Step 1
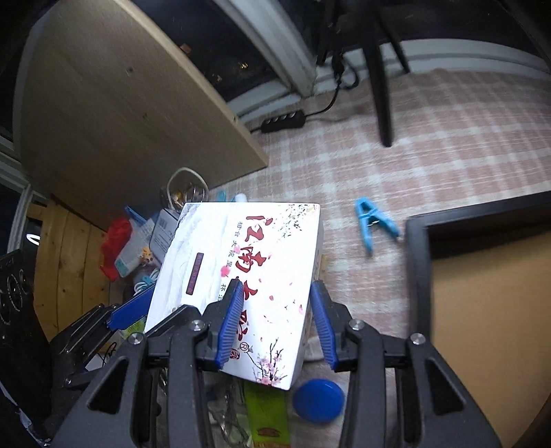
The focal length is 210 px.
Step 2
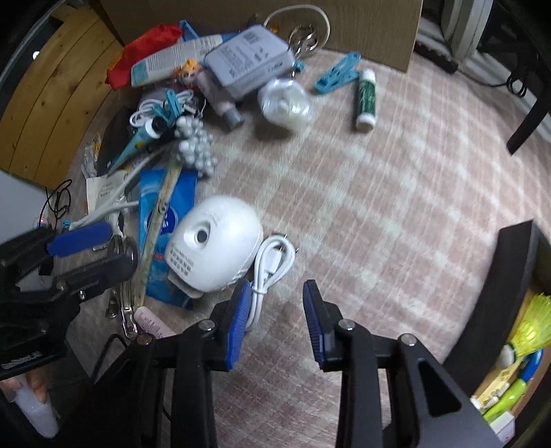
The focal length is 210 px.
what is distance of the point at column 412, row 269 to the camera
14.2 cm or so.
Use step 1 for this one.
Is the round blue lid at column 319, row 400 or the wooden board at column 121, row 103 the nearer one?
The round blue lid, it seems.
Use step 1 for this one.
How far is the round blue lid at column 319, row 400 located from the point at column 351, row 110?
34.2 cm
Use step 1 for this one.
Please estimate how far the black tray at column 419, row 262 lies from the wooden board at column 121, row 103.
About 36.4 cm, straight-line.
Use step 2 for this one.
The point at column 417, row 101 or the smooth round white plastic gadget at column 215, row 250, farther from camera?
The point at column 417, row 101, I'd say.
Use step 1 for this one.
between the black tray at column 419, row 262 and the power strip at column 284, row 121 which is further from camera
the power strip
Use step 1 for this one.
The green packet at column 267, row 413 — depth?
16.8 cm.
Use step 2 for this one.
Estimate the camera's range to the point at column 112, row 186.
Roughly 21.2 cm.
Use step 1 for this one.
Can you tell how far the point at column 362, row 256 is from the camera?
About 18.8 cm.
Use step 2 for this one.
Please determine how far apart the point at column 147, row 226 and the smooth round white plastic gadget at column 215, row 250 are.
It's about 10.4 cm.
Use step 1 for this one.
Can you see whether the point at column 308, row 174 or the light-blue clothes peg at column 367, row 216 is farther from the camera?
The point at column 308, row 174 is more distant.
